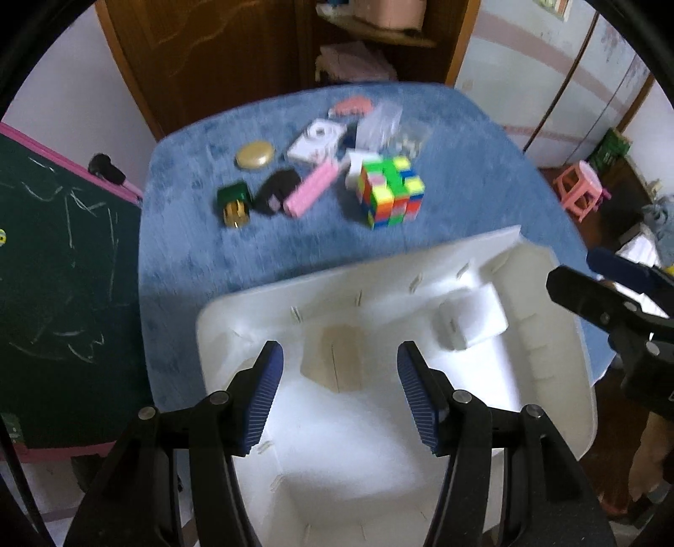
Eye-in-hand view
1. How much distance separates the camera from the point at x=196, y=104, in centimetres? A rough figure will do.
94
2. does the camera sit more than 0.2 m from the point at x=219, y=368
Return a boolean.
False
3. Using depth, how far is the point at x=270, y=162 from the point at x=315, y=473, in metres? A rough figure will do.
0.37
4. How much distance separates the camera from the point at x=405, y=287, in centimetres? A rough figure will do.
25
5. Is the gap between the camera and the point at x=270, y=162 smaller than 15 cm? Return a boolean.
False
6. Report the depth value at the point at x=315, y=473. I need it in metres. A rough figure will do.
0.19
